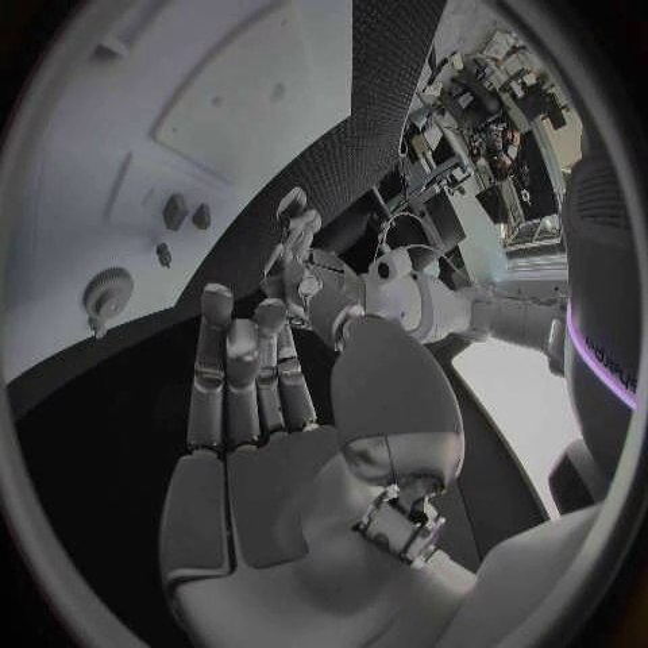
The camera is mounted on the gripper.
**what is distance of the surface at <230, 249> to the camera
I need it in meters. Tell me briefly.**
Maybe 0.30 meters.

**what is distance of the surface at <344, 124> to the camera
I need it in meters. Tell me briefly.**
Maybe 0.20 meters.

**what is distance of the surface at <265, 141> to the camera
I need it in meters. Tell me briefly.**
Maybe 0.14 meters.

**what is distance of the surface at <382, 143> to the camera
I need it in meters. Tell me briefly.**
Maybe 0.30 meters.

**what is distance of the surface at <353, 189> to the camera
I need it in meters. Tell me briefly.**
Maybe 0.46 meters.

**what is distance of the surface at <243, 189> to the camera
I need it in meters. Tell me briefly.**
Maybe 0.19 meters.

